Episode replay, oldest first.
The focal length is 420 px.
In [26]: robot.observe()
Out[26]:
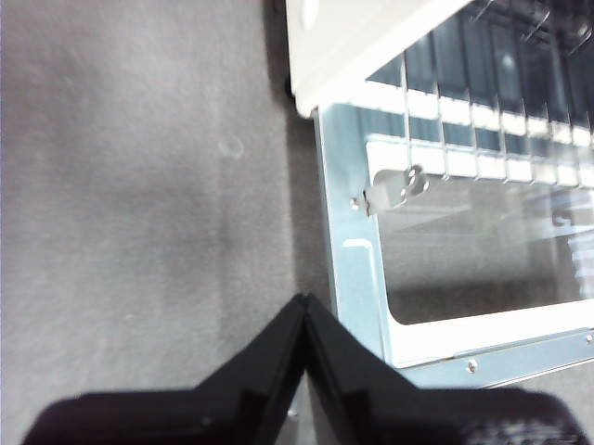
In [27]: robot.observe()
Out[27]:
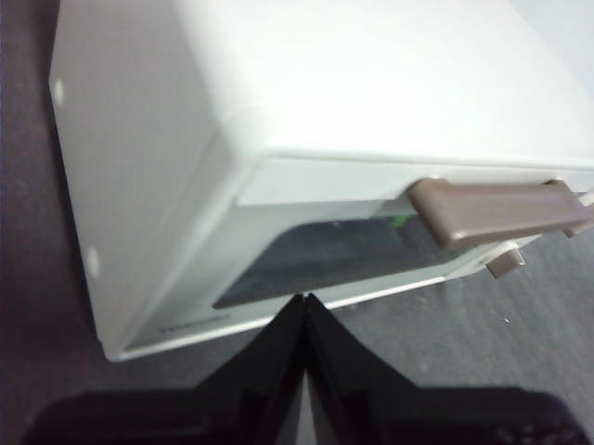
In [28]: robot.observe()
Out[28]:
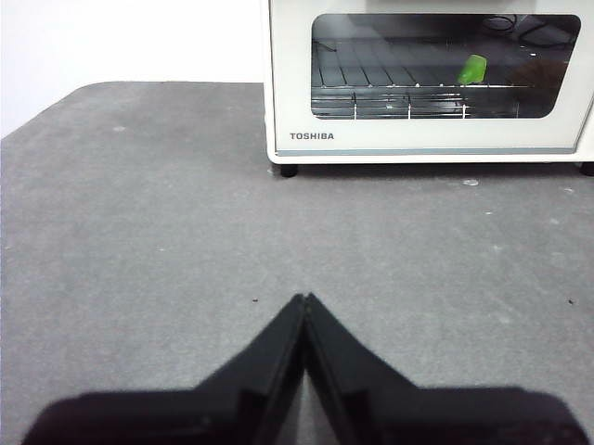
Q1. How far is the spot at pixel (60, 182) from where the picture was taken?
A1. ~0.428 metres

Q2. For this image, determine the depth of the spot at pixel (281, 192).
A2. ~0.414 metres

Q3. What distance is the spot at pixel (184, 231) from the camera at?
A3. ~0.361 metres

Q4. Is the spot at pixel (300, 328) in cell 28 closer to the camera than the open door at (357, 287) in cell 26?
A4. Yep

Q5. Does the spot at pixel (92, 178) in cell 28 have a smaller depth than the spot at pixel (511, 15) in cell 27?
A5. Nope

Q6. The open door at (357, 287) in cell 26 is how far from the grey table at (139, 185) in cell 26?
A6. ~0.123 metres

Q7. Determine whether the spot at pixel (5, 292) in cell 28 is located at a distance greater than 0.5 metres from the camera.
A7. Nope

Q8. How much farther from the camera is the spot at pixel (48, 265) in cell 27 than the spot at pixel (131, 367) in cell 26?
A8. 0.059 metres

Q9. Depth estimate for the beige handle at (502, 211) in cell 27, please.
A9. ~0.182 metres

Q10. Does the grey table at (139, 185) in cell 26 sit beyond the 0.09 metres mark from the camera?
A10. Yep

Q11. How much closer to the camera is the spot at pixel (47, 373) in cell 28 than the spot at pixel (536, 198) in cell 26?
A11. 0.125 metres

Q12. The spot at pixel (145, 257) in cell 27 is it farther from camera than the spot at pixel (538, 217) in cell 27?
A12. Nope

